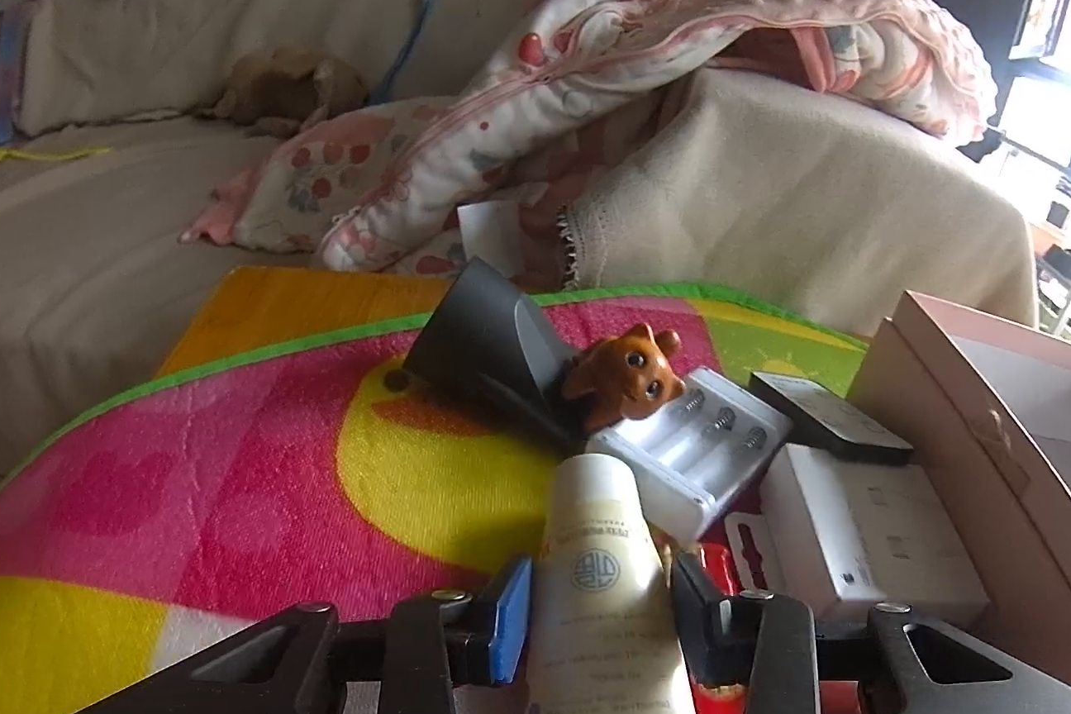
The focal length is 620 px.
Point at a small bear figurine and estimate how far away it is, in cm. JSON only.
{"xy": [630, 378], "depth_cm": 20.4}
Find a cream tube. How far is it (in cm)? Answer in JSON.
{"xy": [606, 668], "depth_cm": 11.4}
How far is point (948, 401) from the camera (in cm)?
21.4
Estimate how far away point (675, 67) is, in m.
0.32
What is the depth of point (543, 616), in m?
0.13
